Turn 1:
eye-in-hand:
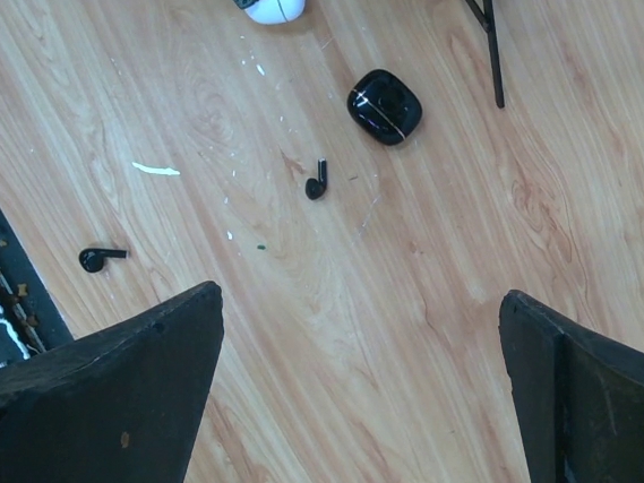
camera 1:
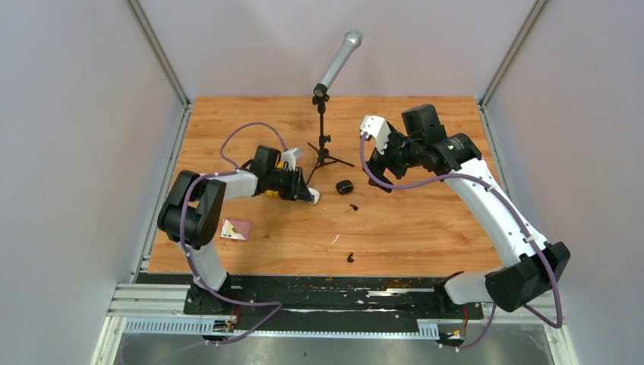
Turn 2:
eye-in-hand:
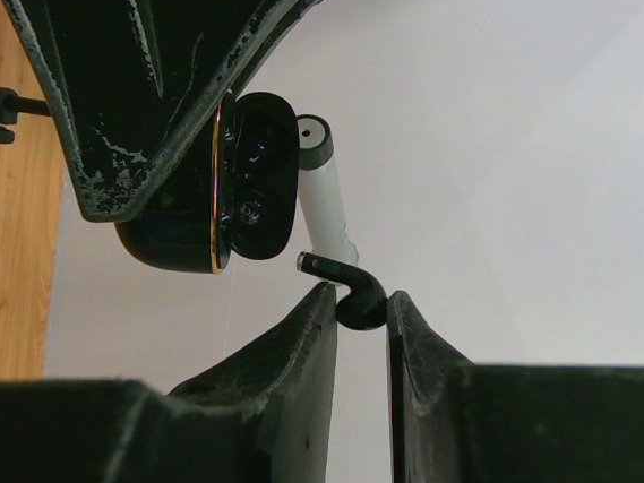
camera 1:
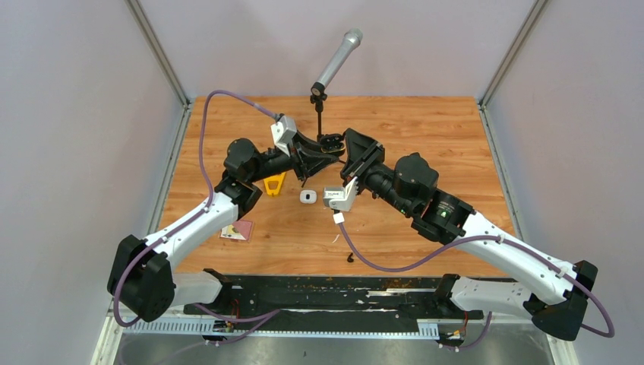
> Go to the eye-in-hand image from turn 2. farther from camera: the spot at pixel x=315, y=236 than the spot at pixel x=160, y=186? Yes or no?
Yes.
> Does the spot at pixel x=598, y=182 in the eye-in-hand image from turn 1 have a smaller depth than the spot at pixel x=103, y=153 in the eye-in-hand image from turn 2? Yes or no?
No.
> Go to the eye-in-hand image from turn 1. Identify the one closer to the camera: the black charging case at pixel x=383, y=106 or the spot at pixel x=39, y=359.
The spot at pixel x=39, y=359.
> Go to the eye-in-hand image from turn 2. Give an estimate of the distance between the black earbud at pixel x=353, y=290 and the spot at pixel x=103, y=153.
7.3 centimeters.
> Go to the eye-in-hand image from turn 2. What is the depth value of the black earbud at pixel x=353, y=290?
14.1 centimeters.
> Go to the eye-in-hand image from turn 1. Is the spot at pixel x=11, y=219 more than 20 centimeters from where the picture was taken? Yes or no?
Yes.
